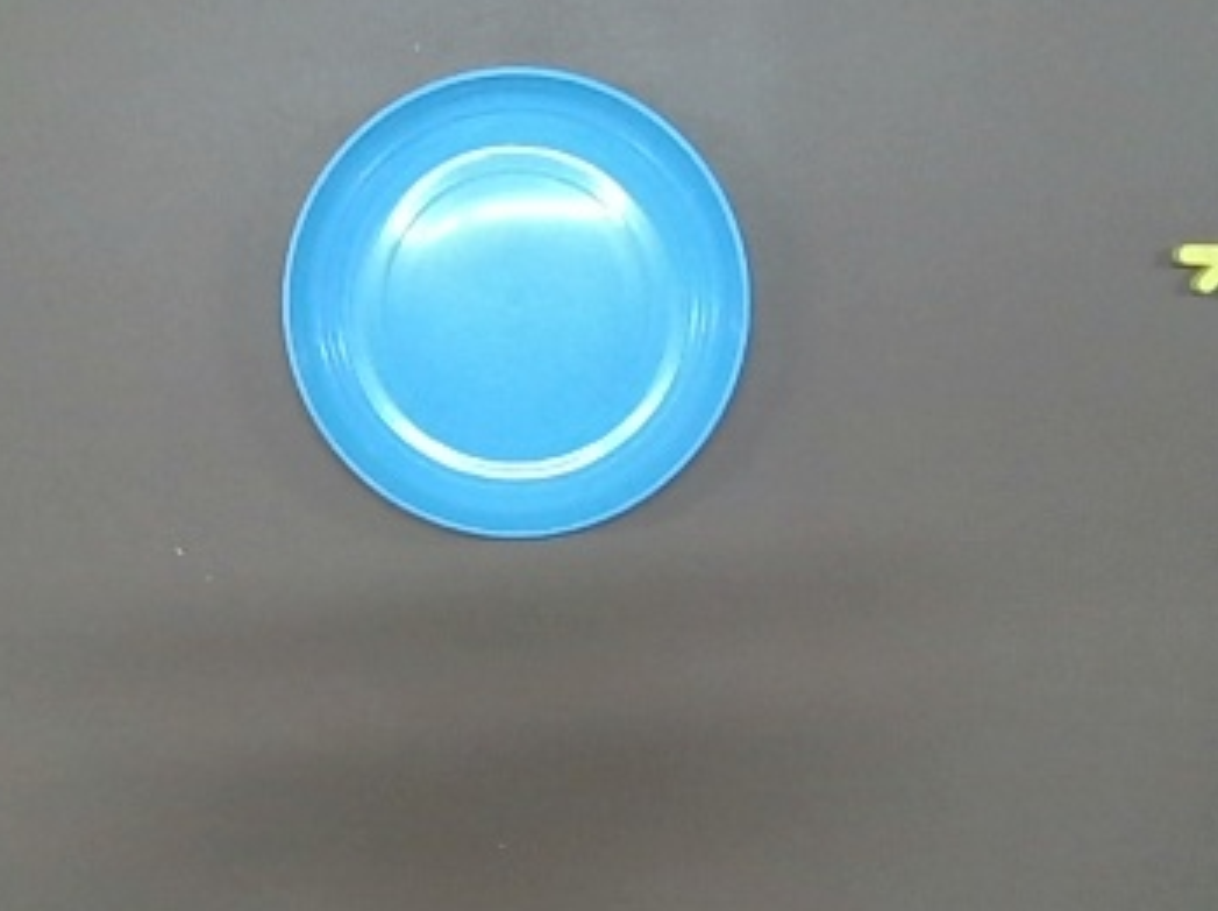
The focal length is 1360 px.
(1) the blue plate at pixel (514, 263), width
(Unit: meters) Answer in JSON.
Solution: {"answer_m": 0.198}
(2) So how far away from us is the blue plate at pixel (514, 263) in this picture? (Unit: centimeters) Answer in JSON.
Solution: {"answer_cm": 58.7}
